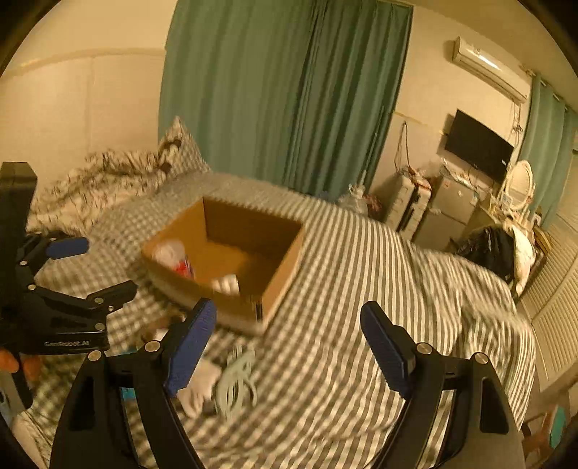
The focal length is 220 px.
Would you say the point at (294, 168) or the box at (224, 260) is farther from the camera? The point at (294, 168).
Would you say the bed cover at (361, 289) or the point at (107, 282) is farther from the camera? The bed cover at (361, 289).
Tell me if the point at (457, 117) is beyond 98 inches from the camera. No.
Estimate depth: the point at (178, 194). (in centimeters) ~60.7 centimeters.
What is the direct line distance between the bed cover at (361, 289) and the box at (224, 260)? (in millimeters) ~286 millimeters.
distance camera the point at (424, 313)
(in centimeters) ~39.3 centimeters.
